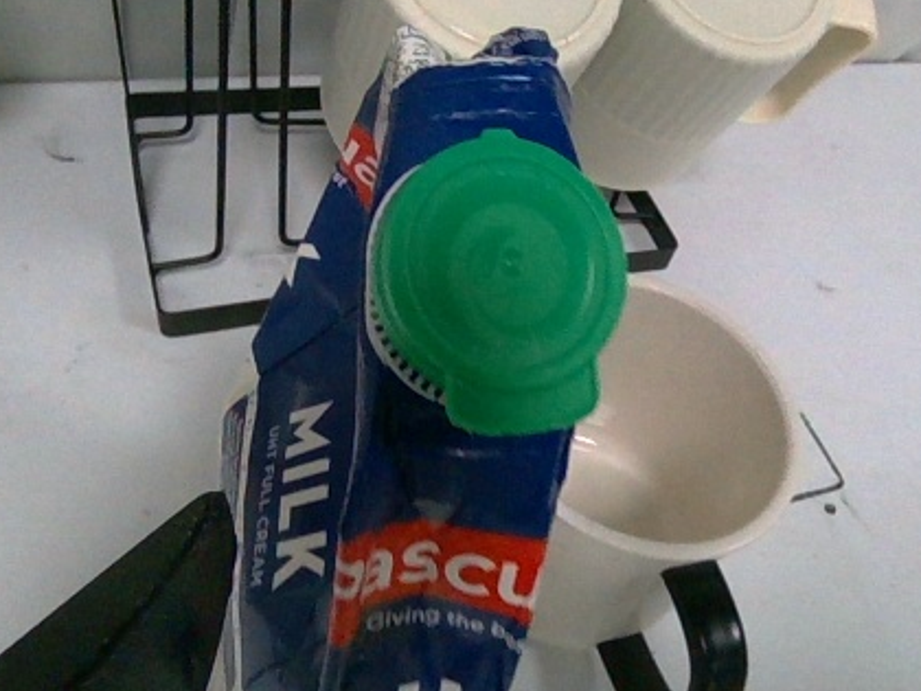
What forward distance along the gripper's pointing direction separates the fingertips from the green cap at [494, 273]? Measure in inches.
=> 0.3 inches
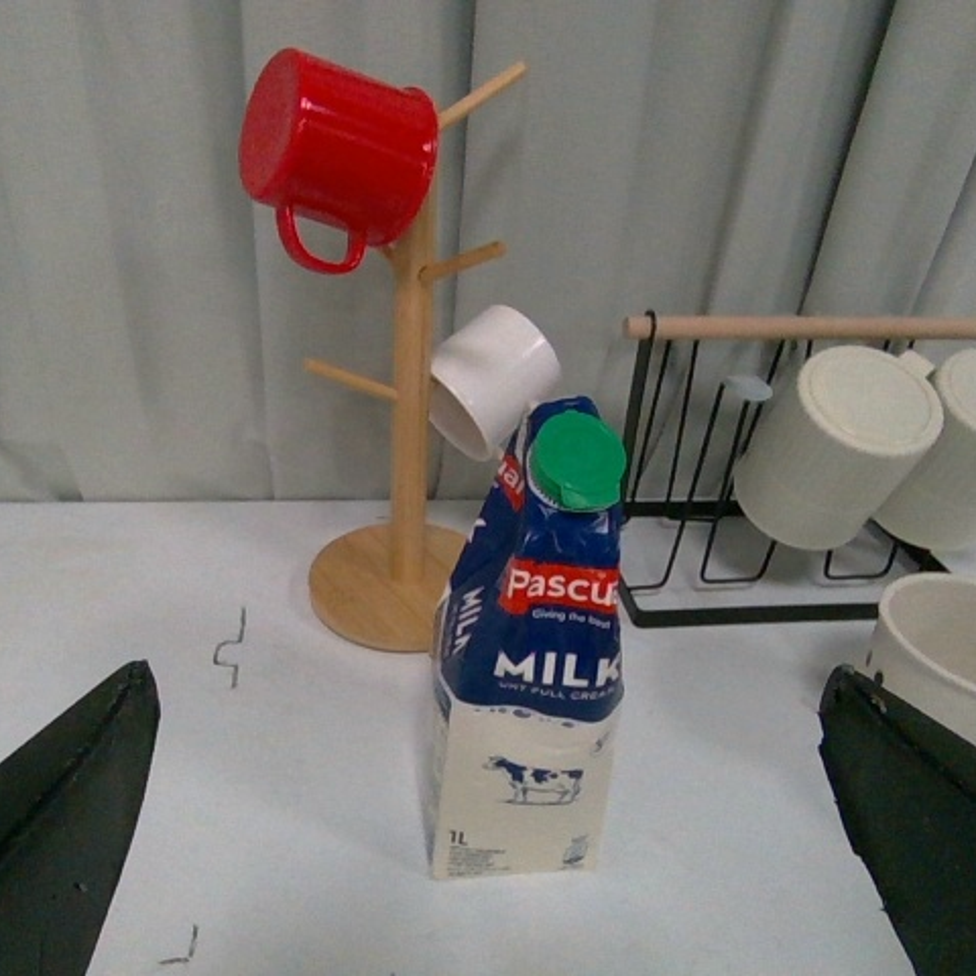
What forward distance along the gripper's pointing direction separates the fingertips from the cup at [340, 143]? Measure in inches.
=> 11.7 inches
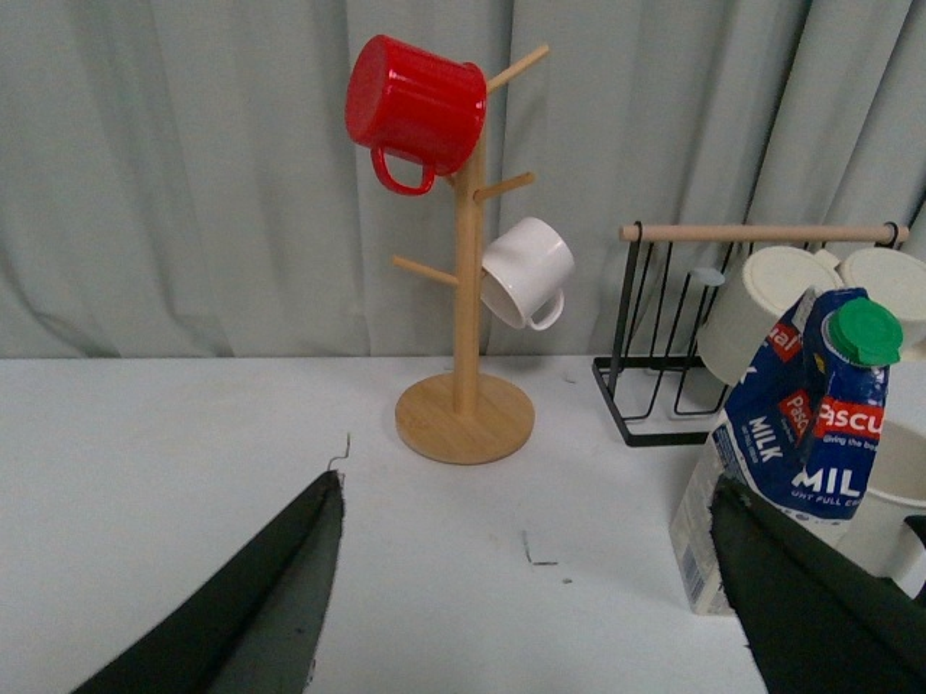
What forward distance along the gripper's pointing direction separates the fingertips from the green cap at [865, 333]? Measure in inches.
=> 6.1 inches
